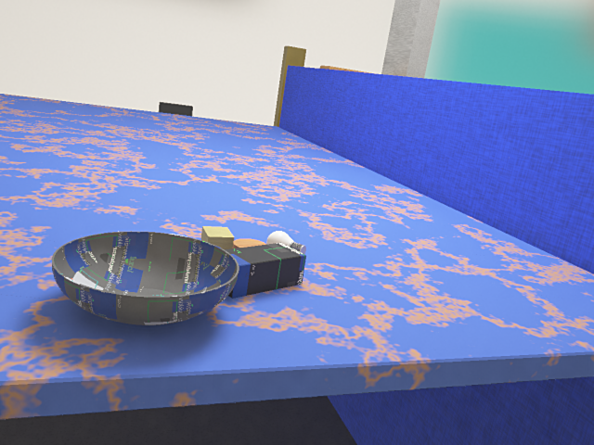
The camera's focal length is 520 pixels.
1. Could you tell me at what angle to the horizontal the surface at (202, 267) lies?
49 deg.
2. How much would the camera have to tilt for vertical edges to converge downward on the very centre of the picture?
75 deg.
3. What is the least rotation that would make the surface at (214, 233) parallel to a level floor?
2 deg.
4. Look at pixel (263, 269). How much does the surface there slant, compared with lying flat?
90 deg.
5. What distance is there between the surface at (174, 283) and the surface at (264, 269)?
91 mm.
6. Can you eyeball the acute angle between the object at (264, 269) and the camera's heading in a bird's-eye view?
46 deg.
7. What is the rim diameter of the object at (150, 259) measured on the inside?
156 mm.
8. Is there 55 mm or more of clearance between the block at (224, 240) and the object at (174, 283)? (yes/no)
Yes.
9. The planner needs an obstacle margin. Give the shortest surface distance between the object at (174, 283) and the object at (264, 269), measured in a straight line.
7 mm.
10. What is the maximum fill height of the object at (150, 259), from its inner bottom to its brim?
45 mm.
